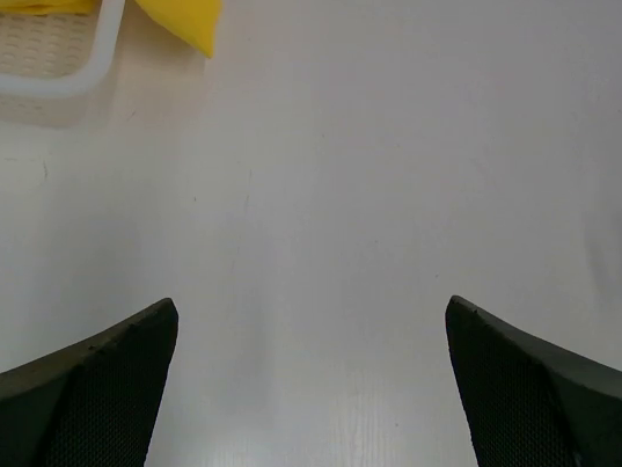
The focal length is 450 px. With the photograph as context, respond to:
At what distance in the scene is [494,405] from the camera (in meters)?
0.108

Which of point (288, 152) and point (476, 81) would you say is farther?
point (476, 81)

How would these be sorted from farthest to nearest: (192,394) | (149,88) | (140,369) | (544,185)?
(544,185), (149,88), (192,394), (140,369)

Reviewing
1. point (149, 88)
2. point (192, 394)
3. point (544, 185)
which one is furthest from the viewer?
point (544, 185)

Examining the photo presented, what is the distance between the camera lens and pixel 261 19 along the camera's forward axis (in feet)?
1.557

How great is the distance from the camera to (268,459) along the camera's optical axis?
1.099ft

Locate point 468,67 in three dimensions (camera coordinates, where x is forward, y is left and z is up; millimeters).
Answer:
(537, -185, 194)

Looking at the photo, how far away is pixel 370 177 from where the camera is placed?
0.446m

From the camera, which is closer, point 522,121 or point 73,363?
point 73,363

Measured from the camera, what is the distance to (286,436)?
1.129 feet

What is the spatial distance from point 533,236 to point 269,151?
0.953 ft

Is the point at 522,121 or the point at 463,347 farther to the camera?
the point at 522,121

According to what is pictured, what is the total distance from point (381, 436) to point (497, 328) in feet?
0.954

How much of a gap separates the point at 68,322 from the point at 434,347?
0.300m

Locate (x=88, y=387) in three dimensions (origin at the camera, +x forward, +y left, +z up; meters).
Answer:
(0.091, 0.045, -0.031)

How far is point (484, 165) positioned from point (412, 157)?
8.7cm

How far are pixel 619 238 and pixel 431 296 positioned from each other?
264 mm

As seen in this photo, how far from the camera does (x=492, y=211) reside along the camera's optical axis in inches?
18.67

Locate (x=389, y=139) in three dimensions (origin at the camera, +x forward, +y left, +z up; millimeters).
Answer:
(468, -80, 96)

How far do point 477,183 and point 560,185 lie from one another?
11.3 cm

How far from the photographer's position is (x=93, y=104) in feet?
1.287

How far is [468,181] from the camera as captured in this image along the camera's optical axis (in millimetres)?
479

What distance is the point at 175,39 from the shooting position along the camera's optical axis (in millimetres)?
436
